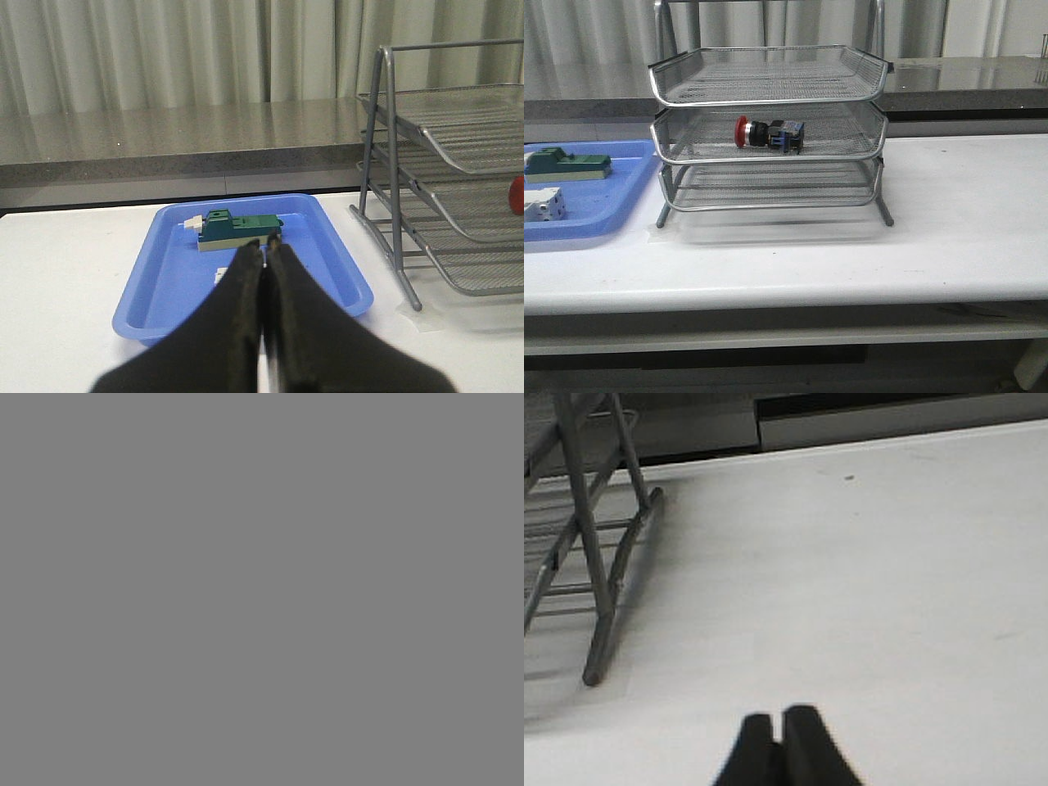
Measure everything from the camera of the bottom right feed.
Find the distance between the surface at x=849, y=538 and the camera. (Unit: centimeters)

Depth: 56.3 centimeters.

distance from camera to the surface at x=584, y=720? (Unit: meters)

0.413 meters, roughly.

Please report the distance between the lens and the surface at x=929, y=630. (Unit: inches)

It's 17.7 inches away.

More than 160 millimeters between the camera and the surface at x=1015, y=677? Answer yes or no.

yes

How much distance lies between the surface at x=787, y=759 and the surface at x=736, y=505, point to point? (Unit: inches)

That's roughly 21.8 inches.

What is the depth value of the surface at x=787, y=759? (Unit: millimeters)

Roughly 95 millimeters.

